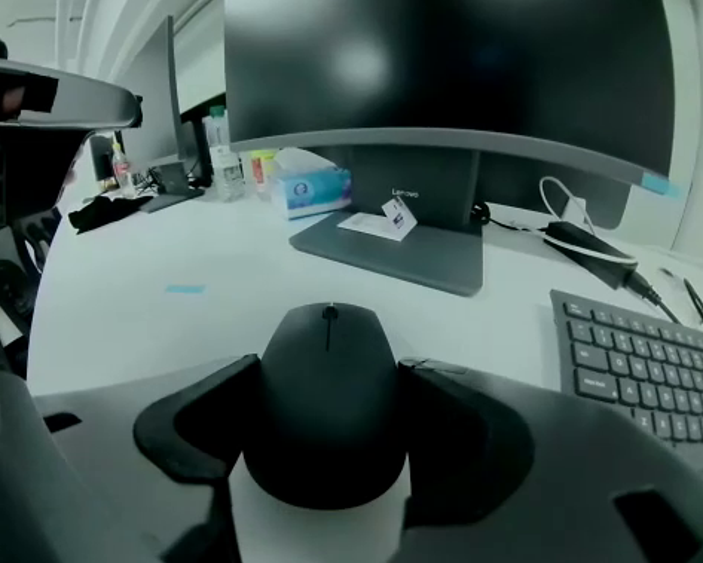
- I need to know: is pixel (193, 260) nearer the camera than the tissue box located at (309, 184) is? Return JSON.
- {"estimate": true}
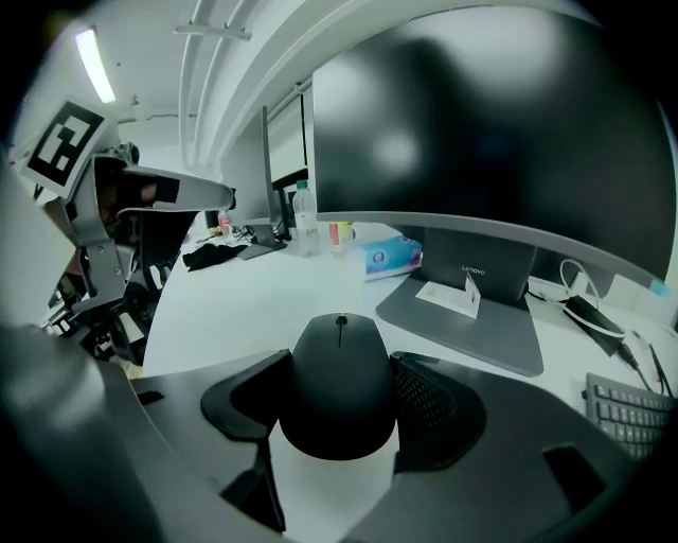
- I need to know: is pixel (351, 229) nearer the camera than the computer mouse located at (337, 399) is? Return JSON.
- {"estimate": false}
